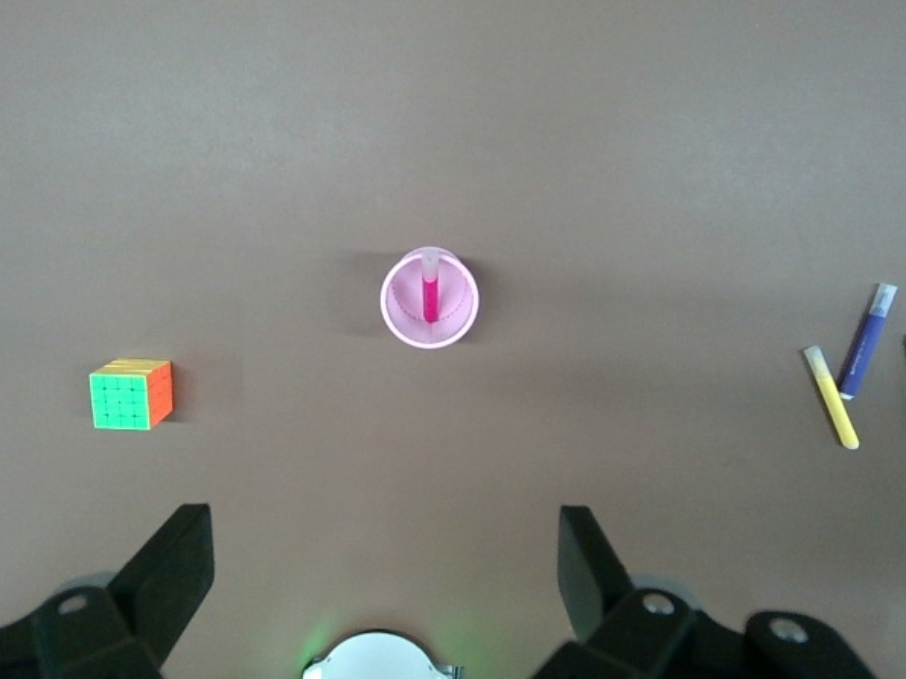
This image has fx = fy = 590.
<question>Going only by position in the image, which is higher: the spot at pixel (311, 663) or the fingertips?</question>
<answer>the fingertips</answer>
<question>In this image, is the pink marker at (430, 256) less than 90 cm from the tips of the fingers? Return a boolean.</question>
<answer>true</answer>
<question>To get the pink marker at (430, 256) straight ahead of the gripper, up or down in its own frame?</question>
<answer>up</answer>
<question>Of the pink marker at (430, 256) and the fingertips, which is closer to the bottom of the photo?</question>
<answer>the fingertips</answer>
